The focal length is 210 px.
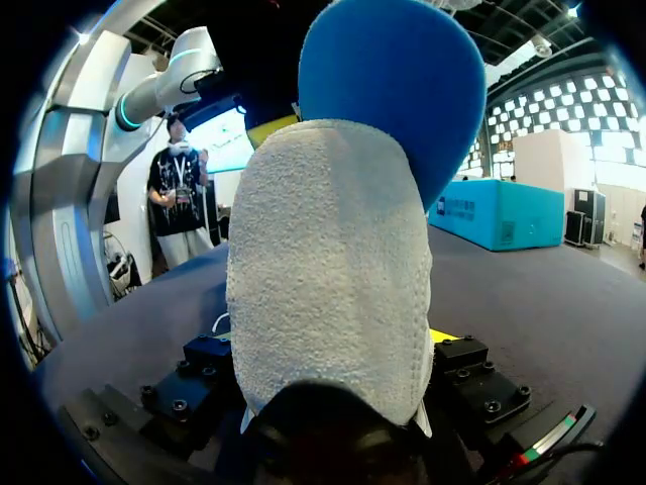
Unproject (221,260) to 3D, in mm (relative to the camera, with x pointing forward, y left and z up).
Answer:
(386, 235, -24)

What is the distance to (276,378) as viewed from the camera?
0.044m

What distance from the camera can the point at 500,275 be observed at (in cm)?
23.5

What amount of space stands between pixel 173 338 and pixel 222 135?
78.40 inches

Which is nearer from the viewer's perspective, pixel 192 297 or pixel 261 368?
pixel 261 368

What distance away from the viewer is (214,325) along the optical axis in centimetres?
16.6

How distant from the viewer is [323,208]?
0.050 metres

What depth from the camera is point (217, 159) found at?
1574mm

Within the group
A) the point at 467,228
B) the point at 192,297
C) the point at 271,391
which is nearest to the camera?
the point at 271,391

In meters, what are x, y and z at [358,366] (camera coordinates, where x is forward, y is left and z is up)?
(0.044, -0.005, -0.027)

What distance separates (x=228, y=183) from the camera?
10.178 ft

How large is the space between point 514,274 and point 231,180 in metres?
3.728

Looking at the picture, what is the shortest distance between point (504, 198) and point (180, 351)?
0.518 meters

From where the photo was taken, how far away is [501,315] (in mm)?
151

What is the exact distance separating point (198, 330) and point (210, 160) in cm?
192.4

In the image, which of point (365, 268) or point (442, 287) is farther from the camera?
point (442, 287)

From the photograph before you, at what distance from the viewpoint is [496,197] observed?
31.4cm

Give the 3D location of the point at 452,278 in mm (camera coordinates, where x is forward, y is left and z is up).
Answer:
(249, -152, -40)

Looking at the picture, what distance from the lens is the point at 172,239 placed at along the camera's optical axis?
3.683ft

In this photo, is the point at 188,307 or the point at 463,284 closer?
the point at 188,307

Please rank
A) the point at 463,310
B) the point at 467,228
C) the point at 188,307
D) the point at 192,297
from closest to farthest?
the point at 463,310, the point at 188,307, the point at 192,297, the point at 467,228

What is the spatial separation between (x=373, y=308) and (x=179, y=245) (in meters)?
1.561

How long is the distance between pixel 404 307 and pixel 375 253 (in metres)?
0.015
